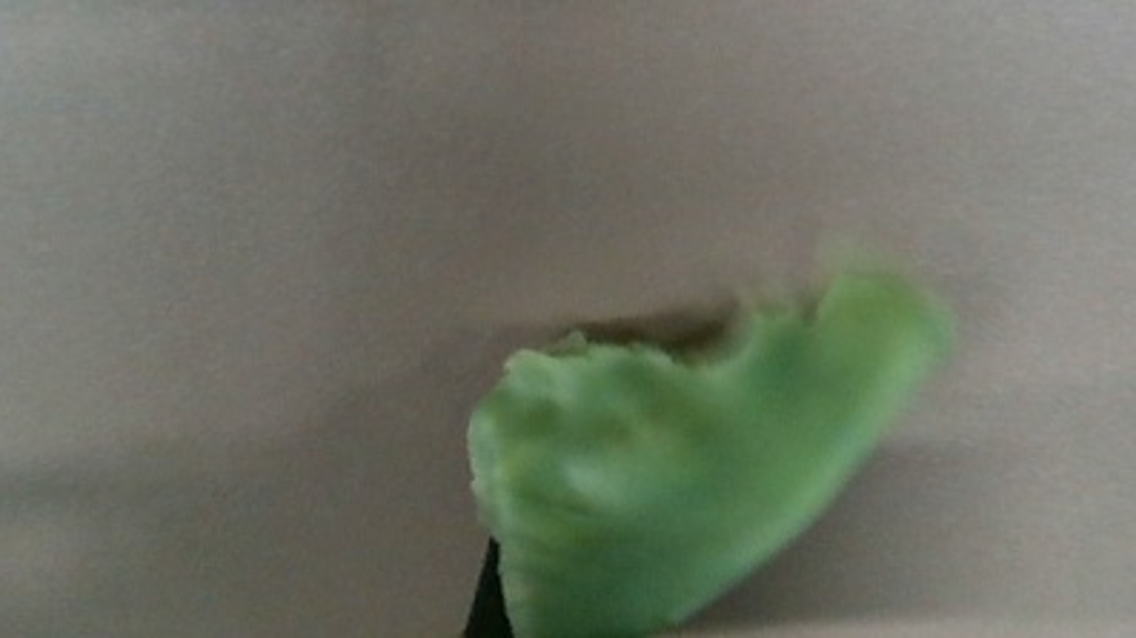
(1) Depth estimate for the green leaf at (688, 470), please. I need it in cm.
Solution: 13.4 centimetres
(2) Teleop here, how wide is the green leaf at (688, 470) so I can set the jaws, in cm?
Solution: 3.2 centimetres
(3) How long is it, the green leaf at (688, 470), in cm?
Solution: 6.0 centimetres
